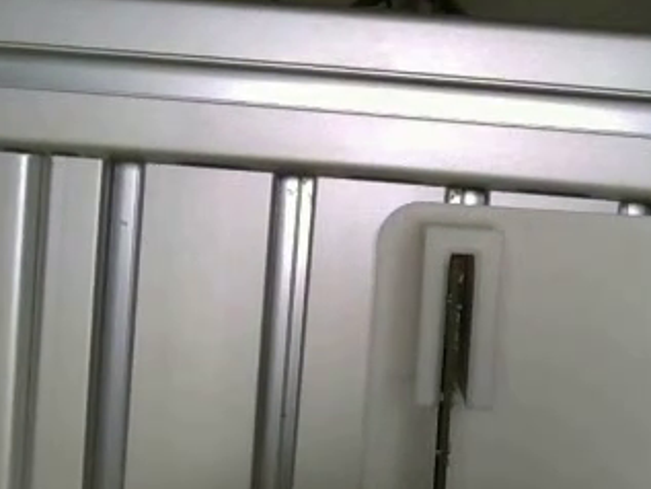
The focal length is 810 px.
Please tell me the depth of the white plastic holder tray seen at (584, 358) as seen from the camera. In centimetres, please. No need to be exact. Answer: 18
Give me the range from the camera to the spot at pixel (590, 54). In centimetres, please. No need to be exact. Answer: 18
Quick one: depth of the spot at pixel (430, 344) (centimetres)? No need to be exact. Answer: 16
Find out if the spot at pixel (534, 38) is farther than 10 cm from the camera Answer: Yes.
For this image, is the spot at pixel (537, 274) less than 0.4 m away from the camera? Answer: Yes.
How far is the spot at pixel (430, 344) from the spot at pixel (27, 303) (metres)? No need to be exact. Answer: 0.10
